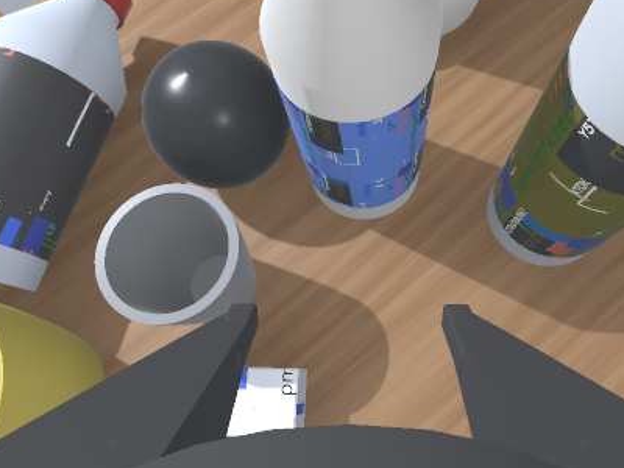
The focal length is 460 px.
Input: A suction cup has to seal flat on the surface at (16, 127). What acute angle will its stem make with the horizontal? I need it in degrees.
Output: 52
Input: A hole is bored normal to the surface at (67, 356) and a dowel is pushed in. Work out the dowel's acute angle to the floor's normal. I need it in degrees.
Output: 83
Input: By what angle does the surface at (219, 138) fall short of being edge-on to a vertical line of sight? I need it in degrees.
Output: 40
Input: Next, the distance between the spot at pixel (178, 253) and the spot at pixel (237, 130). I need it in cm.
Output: 6.5
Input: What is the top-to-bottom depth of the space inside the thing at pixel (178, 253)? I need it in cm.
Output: 5.7
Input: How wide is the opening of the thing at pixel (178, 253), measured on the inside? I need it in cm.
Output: 4.7
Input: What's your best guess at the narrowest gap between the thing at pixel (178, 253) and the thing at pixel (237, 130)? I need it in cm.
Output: 1.5
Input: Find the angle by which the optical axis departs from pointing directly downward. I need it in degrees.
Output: 21
